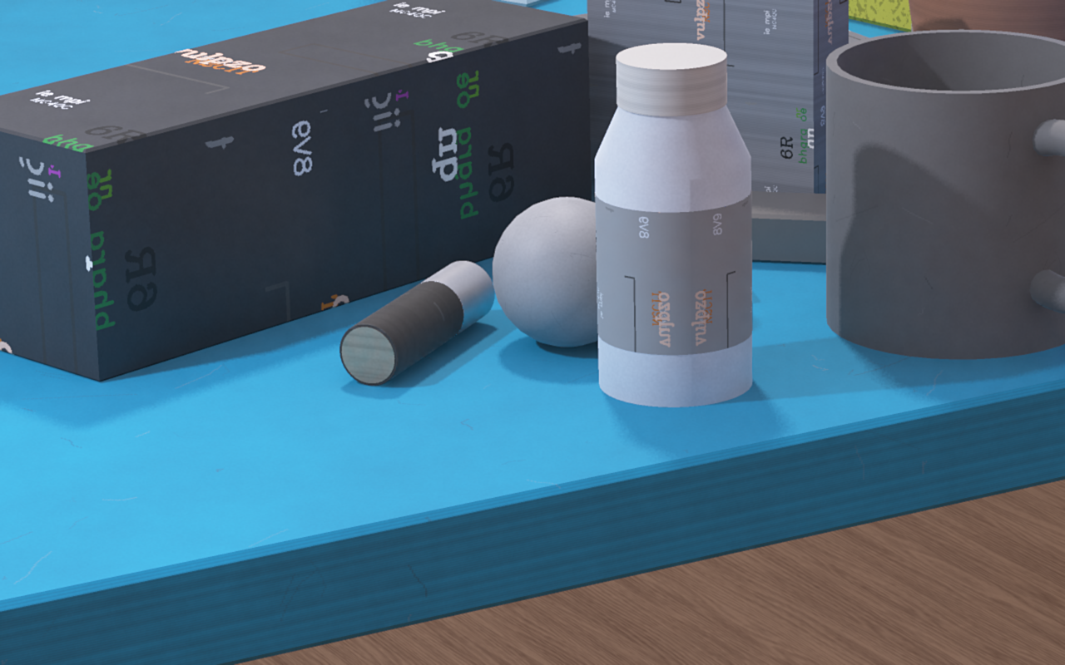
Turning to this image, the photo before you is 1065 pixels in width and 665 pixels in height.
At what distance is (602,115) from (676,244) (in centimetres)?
19.8

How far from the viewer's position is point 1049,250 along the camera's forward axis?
108.3cm

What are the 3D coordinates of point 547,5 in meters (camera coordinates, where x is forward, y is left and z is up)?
(1.522, -0.006, 0.130)

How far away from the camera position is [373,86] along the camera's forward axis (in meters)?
1.139

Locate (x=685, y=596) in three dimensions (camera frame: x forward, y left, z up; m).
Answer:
(2.882, -0.114, -0.198)

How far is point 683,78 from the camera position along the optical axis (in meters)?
1.030

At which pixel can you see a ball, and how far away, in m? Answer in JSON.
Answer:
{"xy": [550, 272], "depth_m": 1.081}

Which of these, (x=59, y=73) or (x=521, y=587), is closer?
(x=521, y=587)

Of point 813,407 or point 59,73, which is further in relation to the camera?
point 59,73

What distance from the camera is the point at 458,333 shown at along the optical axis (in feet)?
3.645

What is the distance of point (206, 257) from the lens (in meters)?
1.104

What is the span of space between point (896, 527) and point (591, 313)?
1.950 meters

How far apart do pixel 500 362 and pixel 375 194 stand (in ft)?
0.275

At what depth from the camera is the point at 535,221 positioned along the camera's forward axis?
3.570 feet

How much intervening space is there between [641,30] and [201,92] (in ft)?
0.531

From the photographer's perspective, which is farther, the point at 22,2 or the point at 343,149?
the point at 22,2

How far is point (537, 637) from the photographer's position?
281.1 centimetres

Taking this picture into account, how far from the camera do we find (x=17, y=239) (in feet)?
3.590
